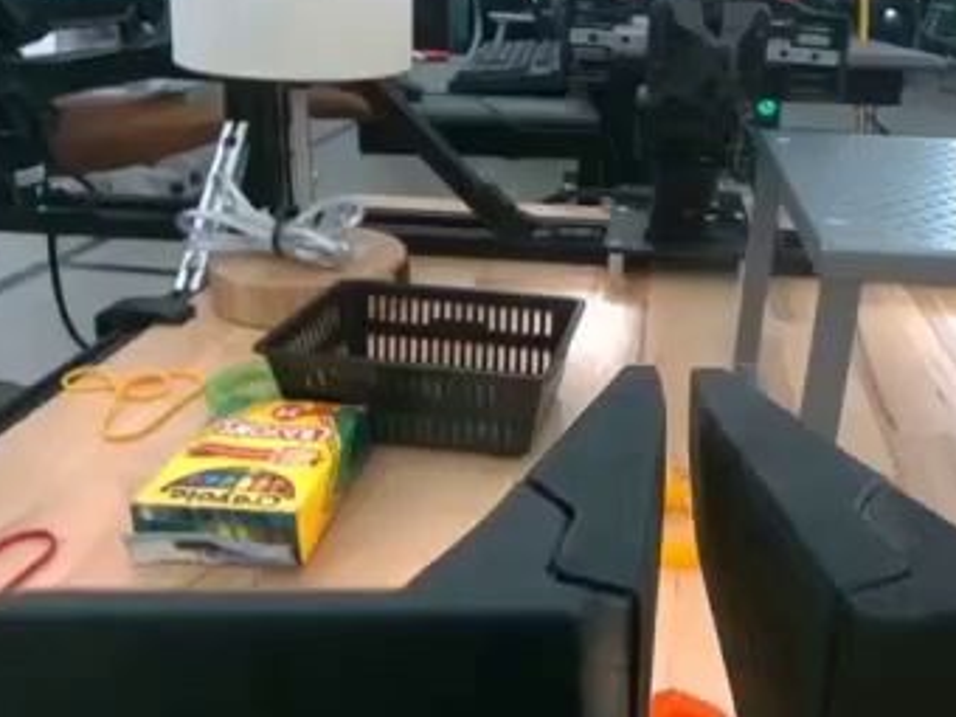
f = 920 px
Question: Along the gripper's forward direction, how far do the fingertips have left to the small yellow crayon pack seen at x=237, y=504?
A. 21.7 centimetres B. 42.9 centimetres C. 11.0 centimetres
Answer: A. 21.7 centimetres

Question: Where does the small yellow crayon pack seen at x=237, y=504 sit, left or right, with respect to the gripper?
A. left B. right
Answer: A. left

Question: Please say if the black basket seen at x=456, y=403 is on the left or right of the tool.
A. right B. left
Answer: B. left

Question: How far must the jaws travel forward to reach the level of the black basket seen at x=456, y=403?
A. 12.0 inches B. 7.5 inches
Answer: A. 12.0 inches

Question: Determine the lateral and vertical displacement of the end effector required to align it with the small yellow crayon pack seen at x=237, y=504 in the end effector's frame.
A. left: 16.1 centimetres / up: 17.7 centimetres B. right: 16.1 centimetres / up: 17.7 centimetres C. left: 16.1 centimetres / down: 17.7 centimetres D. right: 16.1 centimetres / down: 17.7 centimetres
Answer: C. left: 16.1 centimetres / down: 17.7 centimetres

